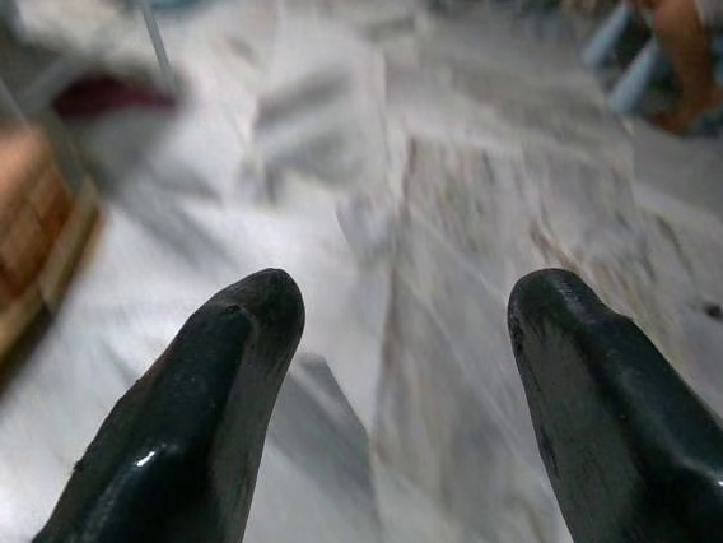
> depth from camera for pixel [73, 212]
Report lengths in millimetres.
I'd say 871 millimetres.
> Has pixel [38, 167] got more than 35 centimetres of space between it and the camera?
yes
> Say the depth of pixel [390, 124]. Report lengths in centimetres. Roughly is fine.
Roughly 129 centimetres.
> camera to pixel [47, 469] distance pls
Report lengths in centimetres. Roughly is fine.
It's 72 centimetres away.
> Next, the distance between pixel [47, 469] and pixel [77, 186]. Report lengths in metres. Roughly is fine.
Close to 0.47 metres.
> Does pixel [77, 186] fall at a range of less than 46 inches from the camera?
yes
